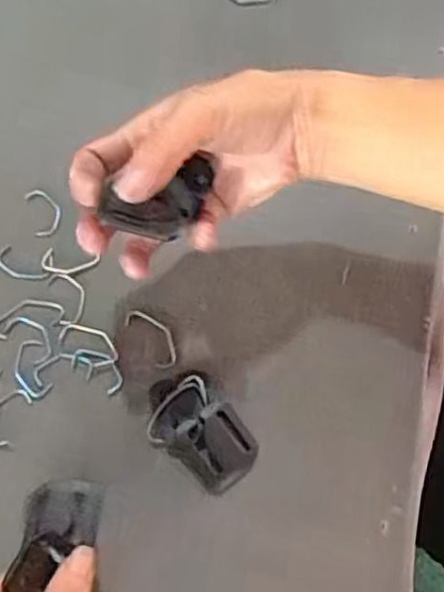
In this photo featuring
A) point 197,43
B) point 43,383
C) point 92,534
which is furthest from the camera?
point 197,43

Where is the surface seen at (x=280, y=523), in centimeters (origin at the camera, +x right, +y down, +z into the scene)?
(3.1, 11.9, 35.8)

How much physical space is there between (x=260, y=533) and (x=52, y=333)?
0.161 metres

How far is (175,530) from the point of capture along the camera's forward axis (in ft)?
1.161

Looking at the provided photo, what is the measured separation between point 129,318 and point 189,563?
139 millimetres

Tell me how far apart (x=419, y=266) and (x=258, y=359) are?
110mm

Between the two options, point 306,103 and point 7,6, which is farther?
point 7,6

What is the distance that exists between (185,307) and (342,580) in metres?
0.171

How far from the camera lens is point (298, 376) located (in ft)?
1.286

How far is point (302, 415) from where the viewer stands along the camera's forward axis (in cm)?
38.5

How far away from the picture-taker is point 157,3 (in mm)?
513

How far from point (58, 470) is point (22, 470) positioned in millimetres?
19

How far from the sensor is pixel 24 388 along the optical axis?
1.264ft

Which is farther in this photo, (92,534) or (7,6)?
(7,6)

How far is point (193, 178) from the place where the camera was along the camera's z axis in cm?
35.7

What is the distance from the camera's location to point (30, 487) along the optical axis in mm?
358

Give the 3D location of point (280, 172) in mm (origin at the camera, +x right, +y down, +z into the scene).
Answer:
(31, -65, 364)

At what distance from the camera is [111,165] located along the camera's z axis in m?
0.352

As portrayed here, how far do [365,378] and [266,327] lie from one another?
6.3 cm

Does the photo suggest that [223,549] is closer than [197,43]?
Yes

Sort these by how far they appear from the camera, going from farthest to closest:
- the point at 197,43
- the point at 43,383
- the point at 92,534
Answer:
the point at 197,43, the point at 43,383, the point at 92,534

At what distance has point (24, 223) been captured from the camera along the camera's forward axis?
0.433 metres

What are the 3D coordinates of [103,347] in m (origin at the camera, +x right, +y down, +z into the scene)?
(-0.067, 0.029, 0.394)
